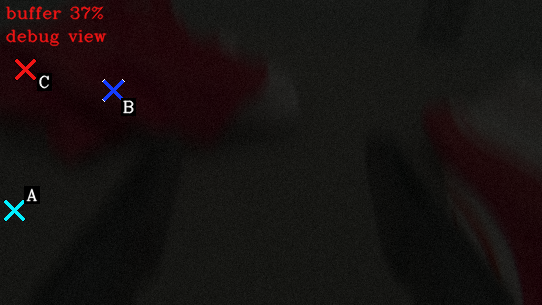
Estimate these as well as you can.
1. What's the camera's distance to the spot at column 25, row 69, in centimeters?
The spot at column 25, row 69 sits 27.8 centimetres from the camera.
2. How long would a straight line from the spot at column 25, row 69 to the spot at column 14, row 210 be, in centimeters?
Between the spot at column 25, row 69 and the spot at column 14, row 210, the distance is 9.3 centimetres.
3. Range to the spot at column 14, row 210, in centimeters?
The camera sees the spot at column 14, row 210 at a depth of 24.5 centimetres.
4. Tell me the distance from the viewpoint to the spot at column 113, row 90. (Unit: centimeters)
The spot at column 113, row 90 appears at a camera distance of 26.0 centimetres.
